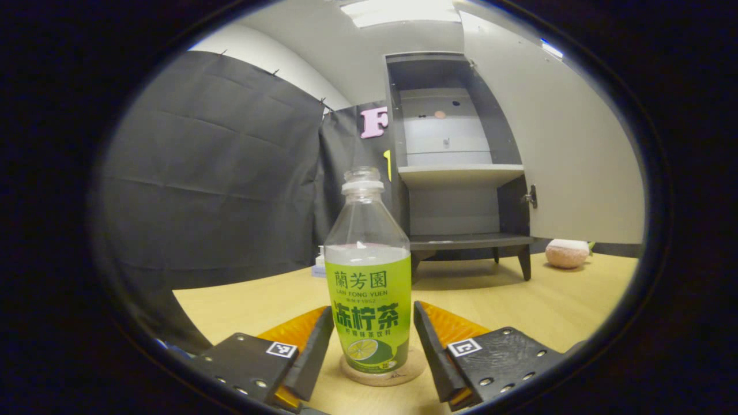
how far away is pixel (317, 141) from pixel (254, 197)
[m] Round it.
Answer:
0.75m
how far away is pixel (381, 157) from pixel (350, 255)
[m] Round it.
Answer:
1.15m
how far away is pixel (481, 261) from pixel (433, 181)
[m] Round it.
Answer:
0.44m
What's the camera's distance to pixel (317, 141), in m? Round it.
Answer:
1.32m
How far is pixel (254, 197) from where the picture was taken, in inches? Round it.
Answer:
33in
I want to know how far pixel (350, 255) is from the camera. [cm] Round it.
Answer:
12cm
